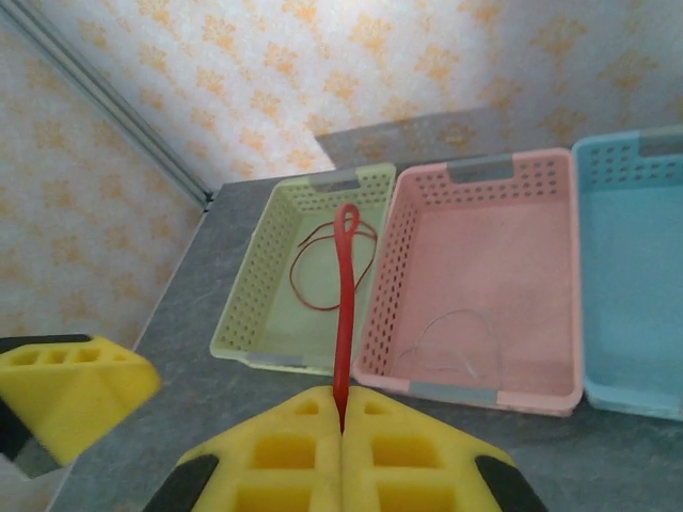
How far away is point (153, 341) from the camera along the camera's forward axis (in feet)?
2.321

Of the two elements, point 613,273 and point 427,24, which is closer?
point 613,273

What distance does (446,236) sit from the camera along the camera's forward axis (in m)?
0.573

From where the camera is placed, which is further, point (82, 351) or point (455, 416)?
point (455, 416)

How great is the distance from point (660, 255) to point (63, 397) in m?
0.534

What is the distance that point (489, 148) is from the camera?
0.635m

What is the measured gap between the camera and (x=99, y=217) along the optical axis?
74.4cm

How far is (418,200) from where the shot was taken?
1.938 feet

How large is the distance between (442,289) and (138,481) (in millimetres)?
485

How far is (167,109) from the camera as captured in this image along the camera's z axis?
29.67 inches

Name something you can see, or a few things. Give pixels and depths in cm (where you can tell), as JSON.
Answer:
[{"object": "pale cable", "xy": [469, 366]}, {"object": "pink basket", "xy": [482, 394], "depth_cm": 36.2}, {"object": "green basket", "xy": [248, 321], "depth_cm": 58.5}]

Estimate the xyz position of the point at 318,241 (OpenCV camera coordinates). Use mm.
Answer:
(-44, -18, 669)

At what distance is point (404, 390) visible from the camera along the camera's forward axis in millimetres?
394

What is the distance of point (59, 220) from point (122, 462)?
1.305 ft

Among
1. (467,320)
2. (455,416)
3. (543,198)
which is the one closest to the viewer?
(455,416)

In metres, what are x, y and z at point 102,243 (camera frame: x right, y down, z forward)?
(-0.439, -0.016, 0.749)

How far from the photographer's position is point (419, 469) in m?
0.060

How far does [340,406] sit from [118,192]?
0.827m
